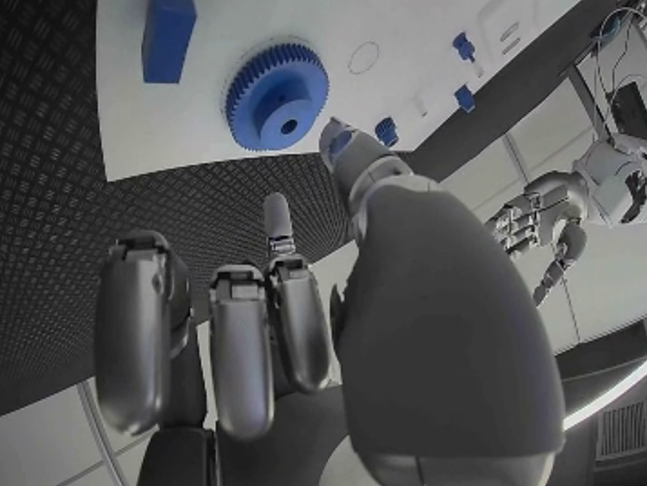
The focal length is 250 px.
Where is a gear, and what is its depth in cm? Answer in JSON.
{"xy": [276, 100], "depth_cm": 11.1}
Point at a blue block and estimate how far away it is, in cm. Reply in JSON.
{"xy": [169, 28], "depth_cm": 4.8}
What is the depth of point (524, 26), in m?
0.177
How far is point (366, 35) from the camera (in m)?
0.127
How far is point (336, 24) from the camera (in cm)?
10.9
